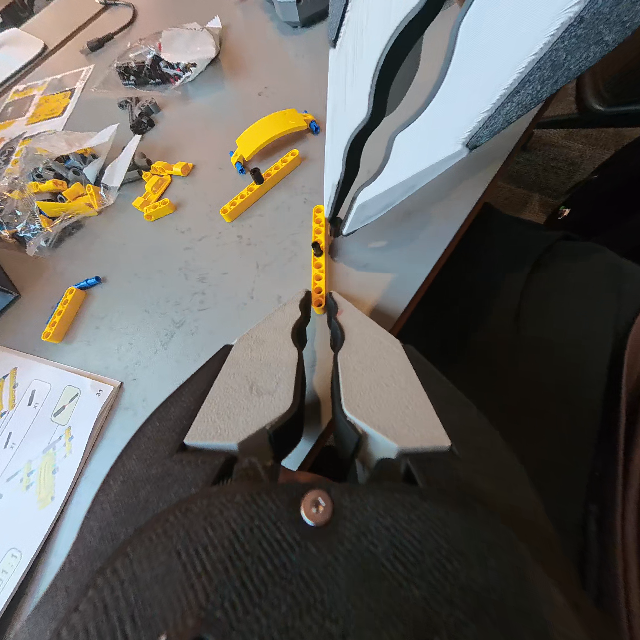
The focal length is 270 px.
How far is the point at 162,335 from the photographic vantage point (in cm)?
17.0

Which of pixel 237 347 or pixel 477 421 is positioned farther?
pixel 237 347

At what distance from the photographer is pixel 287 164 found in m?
0.191

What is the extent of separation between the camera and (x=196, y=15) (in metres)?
0.321

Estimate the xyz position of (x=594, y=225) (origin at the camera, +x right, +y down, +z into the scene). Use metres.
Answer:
(0.568, -0.196, 0.555)

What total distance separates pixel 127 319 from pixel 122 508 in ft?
0.525

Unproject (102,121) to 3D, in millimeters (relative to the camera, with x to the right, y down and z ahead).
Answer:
(-225, -205, 278)

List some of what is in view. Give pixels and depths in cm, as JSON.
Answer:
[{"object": "long yellow holed beam", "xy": [318, 273], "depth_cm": 15.3}, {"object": "curved yellow panel", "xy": [273, 133], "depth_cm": 19.3}, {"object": "blue pin", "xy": [89, 283], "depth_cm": 19.2}, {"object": "grey table", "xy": [194, 263], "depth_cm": 18.6}, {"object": "black pin", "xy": [316, 247], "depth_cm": 15.2}, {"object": "instruction booklet", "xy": [45, 415], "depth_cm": 16.4}]

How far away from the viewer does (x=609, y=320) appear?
0.617 ft

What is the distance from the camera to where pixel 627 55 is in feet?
0.504

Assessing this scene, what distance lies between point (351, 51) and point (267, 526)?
14.2cm

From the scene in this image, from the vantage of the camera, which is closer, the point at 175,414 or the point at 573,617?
the point at 573,617

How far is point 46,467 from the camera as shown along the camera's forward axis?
0.496 feet

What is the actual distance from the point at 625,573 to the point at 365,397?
187 millimetres

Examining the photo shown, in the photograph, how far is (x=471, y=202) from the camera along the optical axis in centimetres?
15.8

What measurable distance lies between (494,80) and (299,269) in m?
0.115

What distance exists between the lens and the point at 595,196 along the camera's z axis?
1.788 ft

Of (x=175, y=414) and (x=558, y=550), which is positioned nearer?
(x=558, y=550)
